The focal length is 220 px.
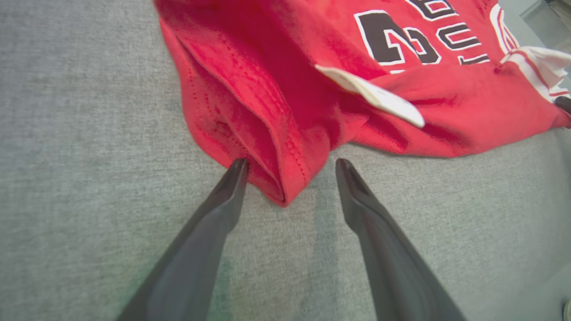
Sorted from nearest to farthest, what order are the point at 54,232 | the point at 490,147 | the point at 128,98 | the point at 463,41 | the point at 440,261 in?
1. the point at 54,232
2. the point at 128,98
3. the point at 440,261
4. the point at 490,147
5. the point at 463,41

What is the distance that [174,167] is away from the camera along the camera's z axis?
0.293ft

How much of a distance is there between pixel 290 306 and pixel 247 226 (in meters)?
0.038

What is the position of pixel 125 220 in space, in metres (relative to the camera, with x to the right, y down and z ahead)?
(-0.059, 0.025, 0.079)

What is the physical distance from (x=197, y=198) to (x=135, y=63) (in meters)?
0.068

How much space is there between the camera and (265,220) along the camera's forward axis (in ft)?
0.312

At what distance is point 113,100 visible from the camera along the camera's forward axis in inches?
3.52

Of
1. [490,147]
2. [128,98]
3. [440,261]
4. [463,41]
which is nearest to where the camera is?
[128,98]

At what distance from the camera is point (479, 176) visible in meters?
0.147

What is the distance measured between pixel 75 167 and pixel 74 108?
25mm

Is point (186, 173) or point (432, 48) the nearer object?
point (186, 173)

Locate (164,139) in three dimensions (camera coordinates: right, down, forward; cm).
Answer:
(-5.0, -0.6, 9.1)

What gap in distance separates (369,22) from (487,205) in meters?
0.150

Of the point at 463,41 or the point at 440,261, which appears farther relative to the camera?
the point at 463,41

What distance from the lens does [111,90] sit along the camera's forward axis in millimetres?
90

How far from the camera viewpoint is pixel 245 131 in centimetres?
9.6

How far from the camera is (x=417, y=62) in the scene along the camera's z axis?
0.497 feet

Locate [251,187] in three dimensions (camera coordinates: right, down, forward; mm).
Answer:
(-15, 15, 98)

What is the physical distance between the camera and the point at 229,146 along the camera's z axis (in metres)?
0.098

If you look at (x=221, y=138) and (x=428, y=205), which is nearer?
(x=221, y=138)

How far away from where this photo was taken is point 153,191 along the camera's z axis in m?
0.085

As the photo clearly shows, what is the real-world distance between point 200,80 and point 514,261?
0.775 ft
